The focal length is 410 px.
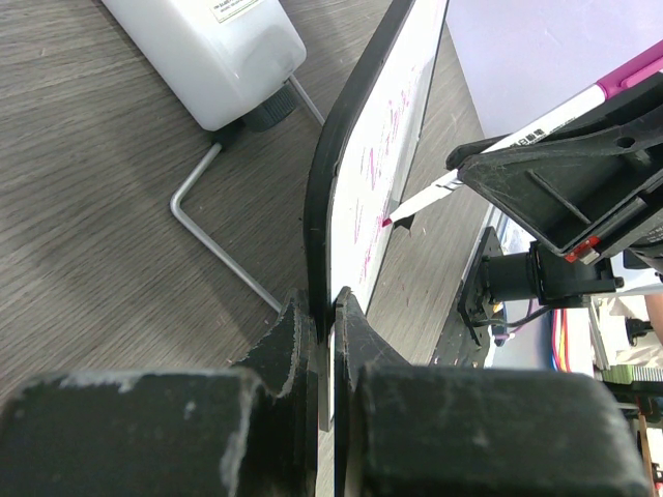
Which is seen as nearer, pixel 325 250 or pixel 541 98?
pixel 325 250

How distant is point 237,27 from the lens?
0.209m

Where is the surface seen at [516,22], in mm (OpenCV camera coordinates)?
(285, -354, 623)

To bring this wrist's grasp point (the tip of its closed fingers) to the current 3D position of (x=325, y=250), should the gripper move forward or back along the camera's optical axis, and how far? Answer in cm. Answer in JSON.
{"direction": "back", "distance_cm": 4.0}

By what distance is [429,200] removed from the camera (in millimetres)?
225

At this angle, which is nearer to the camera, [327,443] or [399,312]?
[327,443]

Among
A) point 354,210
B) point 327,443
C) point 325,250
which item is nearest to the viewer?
point 325,250

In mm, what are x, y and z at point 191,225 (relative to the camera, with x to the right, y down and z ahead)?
(-75, -14, 217)

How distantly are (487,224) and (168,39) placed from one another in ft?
1.782

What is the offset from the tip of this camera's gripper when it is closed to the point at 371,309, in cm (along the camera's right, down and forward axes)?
(3.6, 3.0, 19.1)

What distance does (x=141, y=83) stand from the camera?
0.210m

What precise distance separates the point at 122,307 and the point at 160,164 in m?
0.076

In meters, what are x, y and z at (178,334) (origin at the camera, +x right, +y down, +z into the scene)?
(-0.077, 0.042, 0.202)

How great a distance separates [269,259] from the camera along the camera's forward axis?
259 mm

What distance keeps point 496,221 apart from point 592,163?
48.0 cm

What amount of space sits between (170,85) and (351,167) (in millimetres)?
152

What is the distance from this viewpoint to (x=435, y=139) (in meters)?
0.524

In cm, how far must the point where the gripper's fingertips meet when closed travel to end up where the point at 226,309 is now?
9.7

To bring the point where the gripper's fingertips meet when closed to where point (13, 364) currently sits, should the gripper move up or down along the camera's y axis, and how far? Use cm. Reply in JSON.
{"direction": "down", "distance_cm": 2.4}

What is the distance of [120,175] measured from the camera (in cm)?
19.3

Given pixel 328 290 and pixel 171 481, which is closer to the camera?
pixel 171 481

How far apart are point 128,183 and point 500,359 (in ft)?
1.782

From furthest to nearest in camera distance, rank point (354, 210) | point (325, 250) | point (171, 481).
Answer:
point (354, 210)
point (325, 250)
point (171, 481)

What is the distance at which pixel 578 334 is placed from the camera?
0.976m

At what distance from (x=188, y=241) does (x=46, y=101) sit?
0.284ft

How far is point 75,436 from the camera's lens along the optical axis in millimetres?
31

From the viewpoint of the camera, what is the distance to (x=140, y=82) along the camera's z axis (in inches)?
8.25
